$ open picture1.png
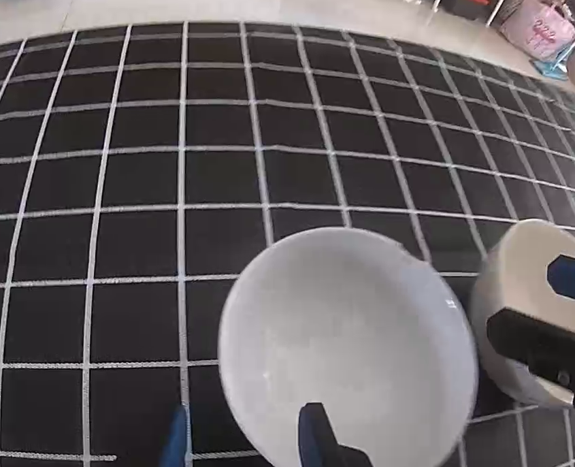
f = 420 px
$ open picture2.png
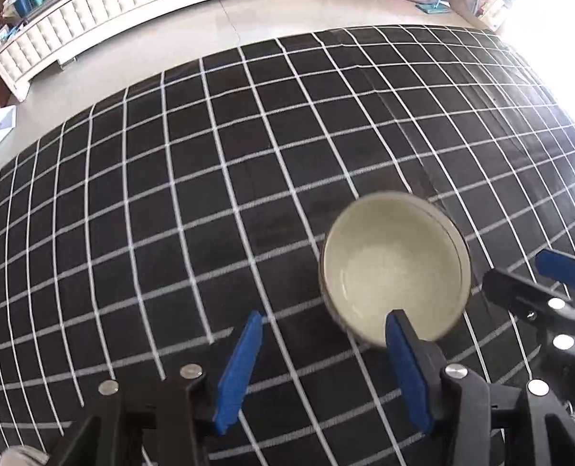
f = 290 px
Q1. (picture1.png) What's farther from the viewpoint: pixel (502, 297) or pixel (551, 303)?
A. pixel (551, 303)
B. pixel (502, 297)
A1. A

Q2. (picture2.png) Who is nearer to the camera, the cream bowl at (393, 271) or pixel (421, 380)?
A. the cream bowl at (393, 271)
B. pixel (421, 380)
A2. B

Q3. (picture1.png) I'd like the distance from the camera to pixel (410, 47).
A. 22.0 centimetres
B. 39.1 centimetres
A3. B

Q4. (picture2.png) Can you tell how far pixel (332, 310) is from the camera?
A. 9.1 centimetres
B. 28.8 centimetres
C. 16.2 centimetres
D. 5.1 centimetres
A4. C

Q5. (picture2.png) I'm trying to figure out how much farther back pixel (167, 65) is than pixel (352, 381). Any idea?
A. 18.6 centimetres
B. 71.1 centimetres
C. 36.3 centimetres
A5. B

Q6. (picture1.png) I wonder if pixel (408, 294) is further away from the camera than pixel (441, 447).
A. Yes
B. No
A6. A

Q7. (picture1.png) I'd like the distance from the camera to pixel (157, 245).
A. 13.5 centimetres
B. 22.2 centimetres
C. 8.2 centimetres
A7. B

